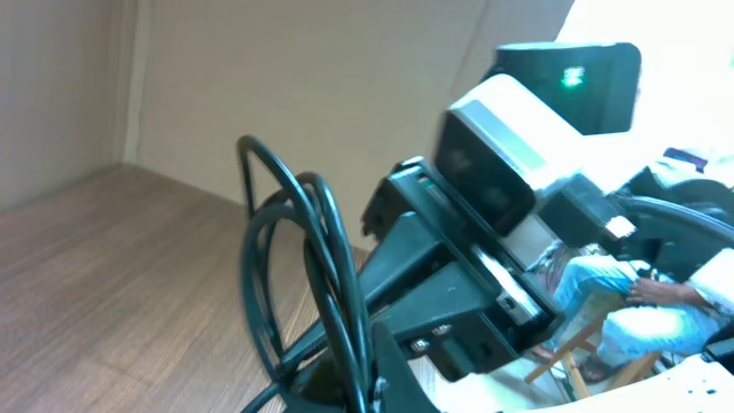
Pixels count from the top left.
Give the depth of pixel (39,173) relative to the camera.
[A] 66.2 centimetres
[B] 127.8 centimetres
A
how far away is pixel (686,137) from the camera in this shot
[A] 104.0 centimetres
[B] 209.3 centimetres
B
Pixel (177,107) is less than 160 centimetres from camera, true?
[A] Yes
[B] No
A
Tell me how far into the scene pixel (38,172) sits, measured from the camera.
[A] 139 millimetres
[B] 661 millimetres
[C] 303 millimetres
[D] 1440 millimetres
B
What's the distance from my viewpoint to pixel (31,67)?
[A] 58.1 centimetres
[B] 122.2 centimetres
A
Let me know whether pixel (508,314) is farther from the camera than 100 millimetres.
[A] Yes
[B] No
A
